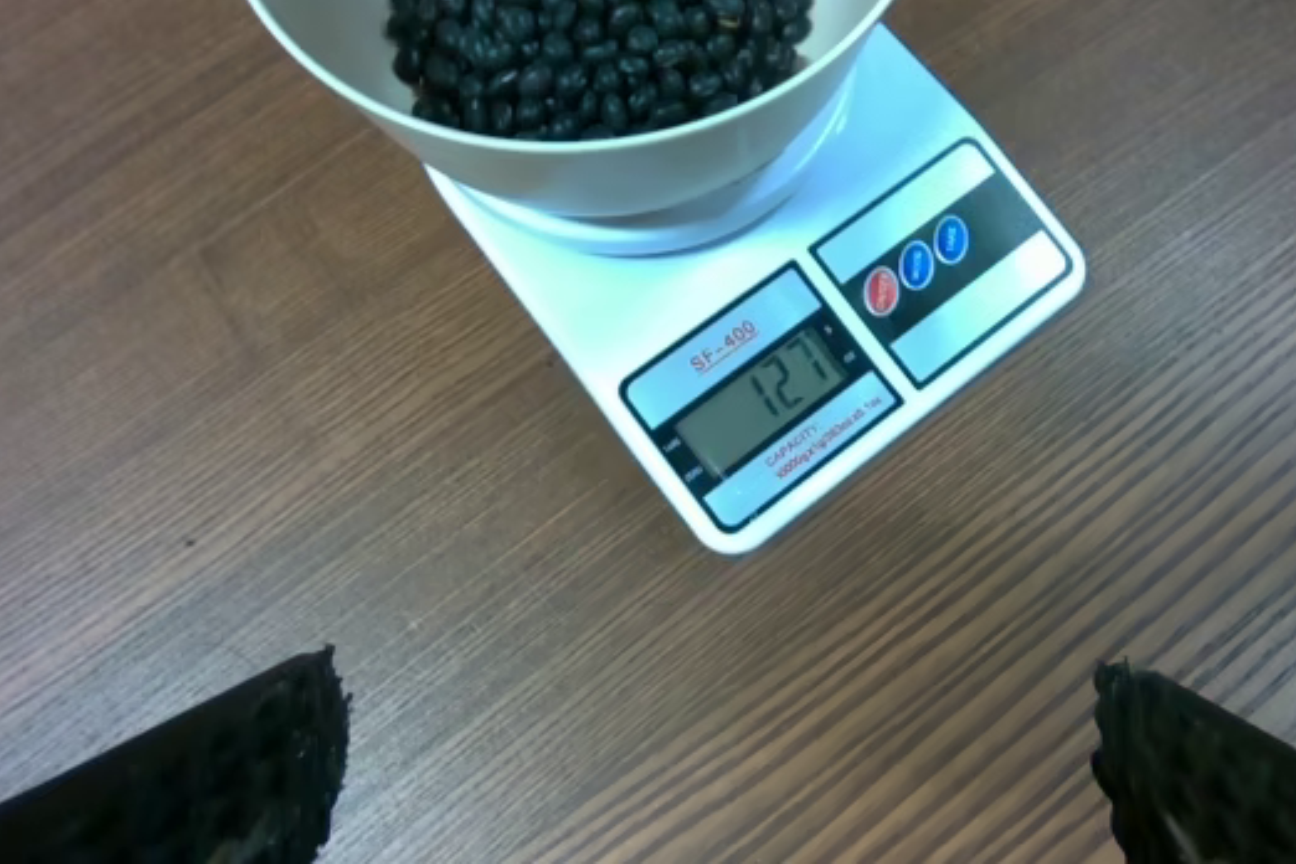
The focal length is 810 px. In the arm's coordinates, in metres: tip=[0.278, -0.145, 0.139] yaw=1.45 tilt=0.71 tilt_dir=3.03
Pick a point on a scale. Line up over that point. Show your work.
Scale: at (937, 247)
Spot straight below the gripper: (742, 659)
Error right in the image ≈ 0.061 m
Error up in the image ≈ 0.125 m
Image right, in the arm's axes = (cos(yaw), sin(yaw)) = (cos(1.45), sin(1.45)) = (0.121, 0.993)
Image up, in the arm's axes = (-sin(yaw), cos(yaw)) = (-0.993, 0.121)
Move = error right · image right + error up · image up = 0.061 · (0.121, 0.993) + 0.125 · (-0.993, 0.121) = (-0.117, 0.076) m
New position = tip + move = (0.278, -0.145) + (-0.117, 0.076) = (0.161, -0.069) m
Length of the move = √((-0.117)² + 0.076²) = 0.140 m
Already lined up (within 0.02 m)? 0.140 ≥ 0.02, so no
